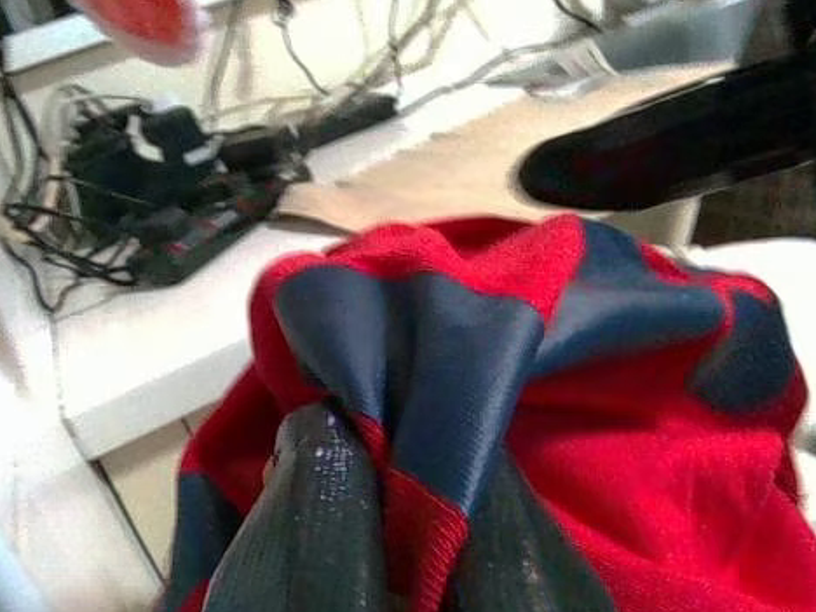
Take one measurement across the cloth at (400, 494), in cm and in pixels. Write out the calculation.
Physical size ≈ 12.0 cm
Edges: (176, 494), (799, 494)
Size in pixels = 799 - 176 = 623 px
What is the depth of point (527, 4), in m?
1.03
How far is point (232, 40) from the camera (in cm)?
87.7
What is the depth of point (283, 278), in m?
0.10
